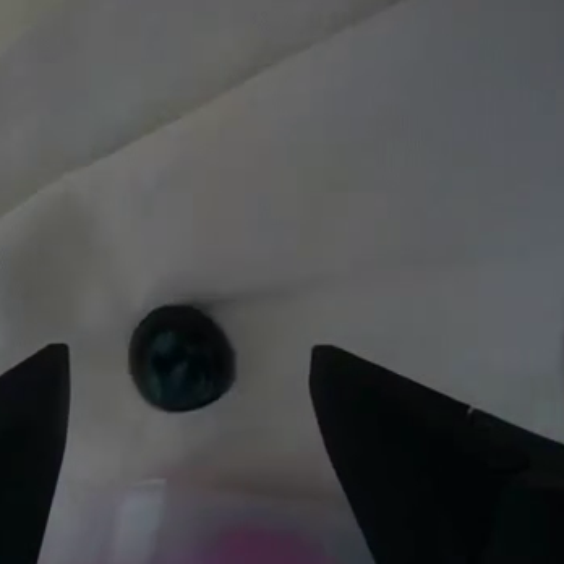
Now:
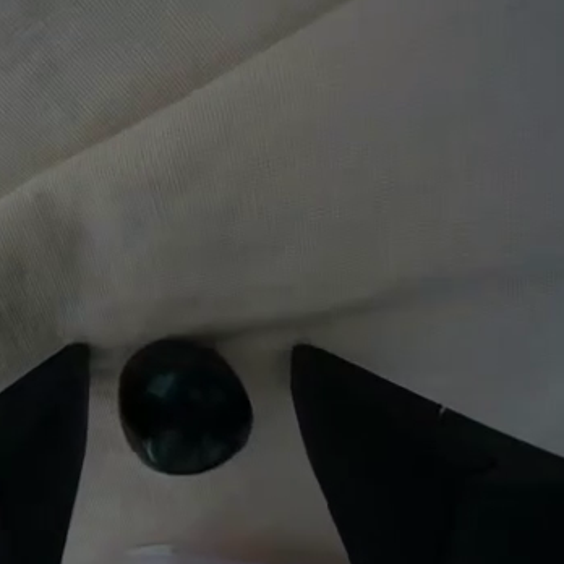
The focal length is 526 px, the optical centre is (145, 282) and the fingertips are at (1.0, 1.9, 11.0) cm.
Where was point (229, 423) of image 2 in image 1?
[217, 371]
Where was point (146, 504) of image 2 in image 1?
[146, 438]
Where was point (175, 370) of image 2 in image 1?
[175, 329]
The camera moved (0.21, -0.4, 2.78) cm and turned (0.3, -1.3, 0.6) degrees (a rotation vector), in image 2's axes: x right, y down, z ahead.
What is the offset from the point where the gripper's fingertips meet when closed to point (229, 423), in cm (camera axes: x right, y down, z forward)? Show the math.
In image 1: (217, 371)
Lens distortion: small
Corrected for the turn = (217, 371) rotated by (-0.3, 1.3, -0.6) degrees = (230, 373)
Shift in y = 373 − 423 = -50 px
Pixels from centre = 373 − 282 = 91 px
Depth = (focal length × move down − pixels from centre × move ahead) ÷ shift = (526 × (-0.4) − 91 × 2.78) ÷ (-50) = (-210.4 − 252.98) ÷ (-50) = -463.38 ÷ (-50) = 9.3 cm
Right of the camera = (x − centre x) × depth ÷ focal length = (229 − 145) × 9.3 ÷ 526 = 1.5 cm
Down from the camera = (y − centre y) × depth ÷ focal length = (423 − 282) × 9.3 ÷ 526 = 2.5 cm
From the fingertips = (right, down, depth) − fingertips = (1.5, 2.5, 9.3) − (1.0, 1.9, 11.0) = (0.5, 0.6, -1.7) cm
Is that point where the fingertips would close? yes
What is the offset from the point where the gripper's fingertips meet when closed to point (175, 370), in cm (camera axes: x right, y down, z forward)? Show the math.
In image 1: (175, 329)
Lens distortion: small
Corrected for the turn = (175, 329) rotated by (-0.3, 1.3, -0.6) degrees = (188, 331)
Shift in y = 331 − 370 = -39 px
Pixels from centre = 331 − 282 = 49 px
Depth = (focal length × move down − pixels from centre × move ahead) ÷ shift = (526 × (-0.4) − 49 × 2.78) ÷ (-39) = (-210.4 − 136.22) ÷ (-39) = -346.62 ÷ (-39) = 8.9 cm
Right of the camera = (x − centre x) × depth ÷ focal length = (175 − 145) × 8.9 ÷ 526 = 0.5 cm
Down from the camera = (y − centre y) × depth ÷ focal length = (370 − 282) × 8.9 ÷ 526 = 1.5 cm
From the fingertips = (right, down, depth) − fingertips = (0.5, 1.5, 8.9) − (1.0, 1.9, 11.0) = (-0.5, -0.4, -2.1) cm
Is that point where the fingertips would close? maybe
